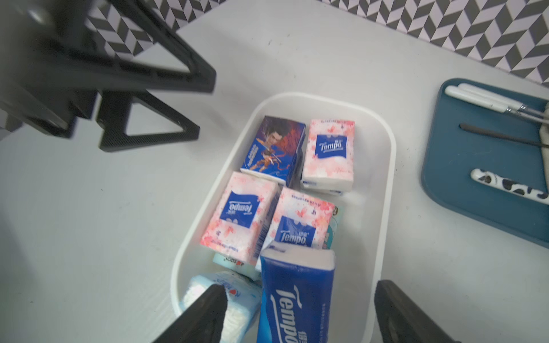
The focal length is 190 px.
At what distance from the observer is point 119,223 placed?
0.796ft

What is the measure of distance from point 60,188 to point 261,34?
0.40m

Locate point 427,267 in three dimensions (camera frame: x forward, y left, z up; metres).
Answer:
(0.207, -0.156, -0.090)

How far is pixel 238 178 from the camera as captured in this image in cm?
19.5

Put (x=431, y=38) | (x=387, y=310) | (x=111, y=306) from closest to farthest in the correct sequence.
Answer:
(x=387, y=310) → (x=111, y=306) → (x=431, y=38)

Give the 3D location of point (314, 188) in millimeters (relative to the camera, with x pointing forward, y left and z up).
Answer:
(214, -37, -12)

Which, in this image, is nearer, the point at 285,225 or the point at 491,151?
the point at 285,225

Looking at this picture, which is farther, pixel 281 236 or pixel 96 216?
pixel 96 216

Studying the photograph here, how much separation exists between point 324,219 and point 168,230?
0.616 feet

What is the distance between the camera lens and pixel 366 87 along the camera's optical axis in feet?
1.00

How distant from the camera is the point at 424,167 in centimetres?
23.9

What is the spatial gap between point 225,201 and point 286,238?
0.220 feet

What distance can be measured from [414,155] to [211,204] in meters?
0.26

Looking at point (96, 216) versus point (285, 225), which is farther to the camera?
point (96, 216)

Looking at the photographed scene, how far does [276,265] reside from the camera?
0.342ft

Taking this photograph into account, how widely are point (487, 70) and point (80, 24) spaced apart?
1.608ft

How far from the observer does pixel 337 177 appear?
187 mm

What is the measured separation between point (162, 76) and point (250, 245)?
12.8 cm

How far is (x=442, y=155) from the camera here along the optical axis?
24.8 centimetres

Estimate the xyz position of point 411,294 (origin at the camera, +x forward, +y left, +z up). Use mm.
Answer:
(197, -133, -113)

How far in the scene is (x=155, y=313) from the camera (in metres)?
0.20

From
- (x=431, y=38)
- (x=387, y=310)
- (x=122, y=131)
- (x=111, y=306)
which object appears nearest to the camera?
(x=387, y=310)

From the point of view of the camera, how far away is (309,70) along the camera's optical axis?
0.33 m
